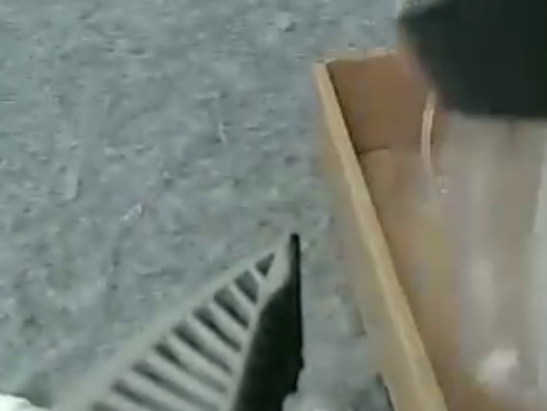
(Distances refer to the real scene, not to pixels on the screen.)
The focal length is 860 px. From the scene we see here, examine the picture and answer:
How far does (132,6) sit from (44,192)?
0.322ft

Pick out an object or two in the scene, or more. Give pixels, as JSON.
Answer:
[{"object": "open cardboard box", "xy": [385, 224]}]

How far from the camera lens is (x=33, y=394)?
27.3cm

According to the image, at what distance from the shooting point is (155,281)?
0.948ft

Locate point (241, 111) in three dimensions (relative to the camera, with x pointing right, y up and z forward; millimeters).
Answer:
(-12, 35, 328)

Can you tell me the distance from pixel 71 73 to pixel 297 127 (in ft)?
0.315

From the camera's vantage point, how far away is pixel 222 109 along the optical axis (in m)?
0.330

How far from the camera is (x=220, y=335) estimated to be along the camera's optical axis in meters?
0.105

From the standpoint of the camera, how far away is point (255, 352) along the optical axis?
10.4cm

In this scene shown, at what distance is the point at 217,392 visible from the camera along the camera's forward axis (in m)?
0.097

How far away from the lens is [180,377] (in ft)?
0.324

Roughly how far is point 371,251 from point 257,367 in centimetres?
14.2

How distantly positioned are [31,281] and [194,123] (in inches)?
3.09

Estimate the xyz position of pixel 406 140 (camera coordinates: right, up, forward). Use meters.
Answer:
(0.048, 0.024, 0.314)

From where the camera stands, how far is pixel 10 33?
0.372m
